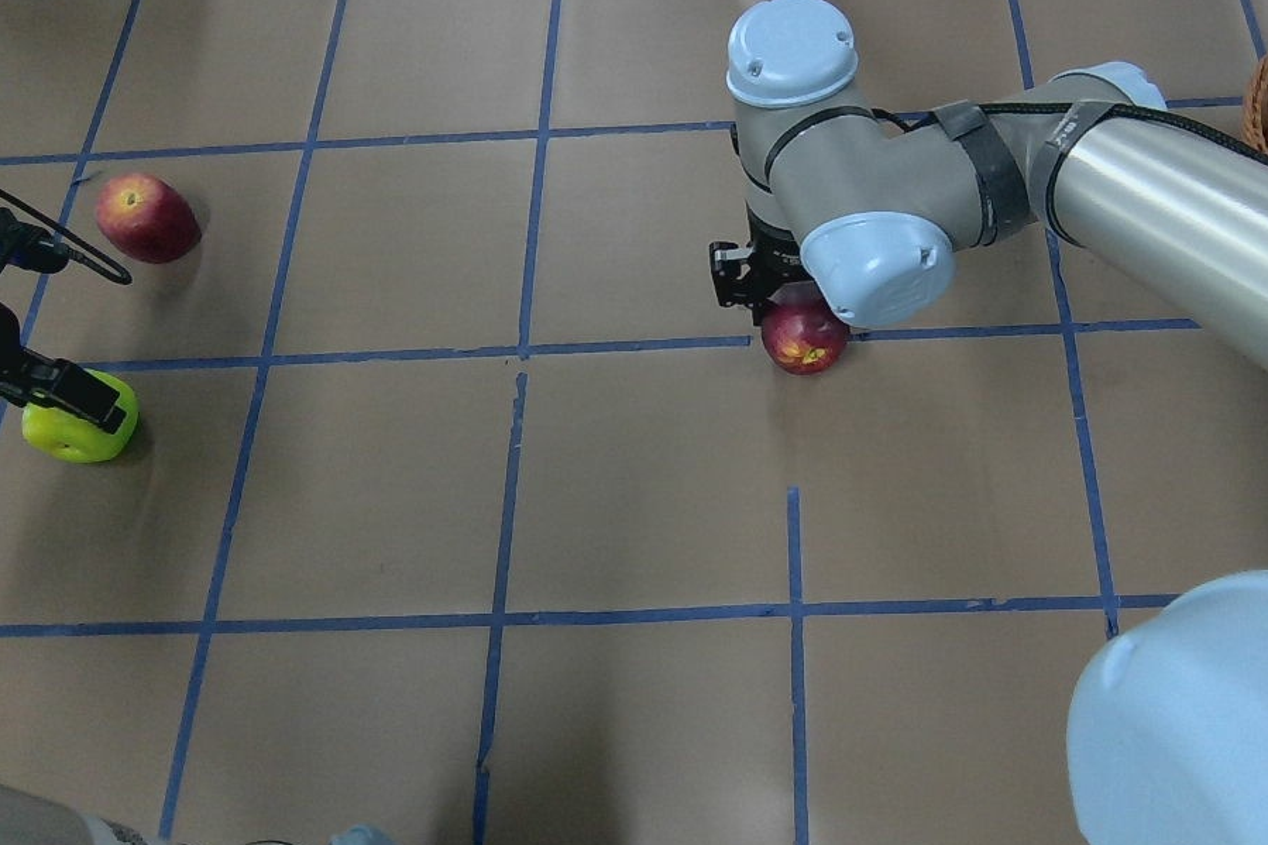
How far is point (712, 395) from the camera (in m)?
0.86
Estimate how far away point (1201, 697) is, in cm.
21.7
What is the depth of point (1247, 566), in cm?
77.9
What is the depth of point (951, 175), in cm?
54.0
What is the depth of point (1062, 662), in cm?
75.9
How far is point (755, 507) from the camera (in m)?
0.83
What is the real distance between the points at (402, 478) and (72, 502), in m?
0.29
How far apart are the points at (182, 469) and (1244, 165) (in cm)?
86.3
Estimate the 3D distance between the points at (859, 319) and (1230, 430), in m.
0.44
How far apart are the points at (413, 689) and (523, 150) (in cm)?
51.4
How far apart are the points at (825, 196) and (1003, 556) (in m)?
0.39
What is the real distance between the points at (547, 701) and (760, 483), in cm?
24.0
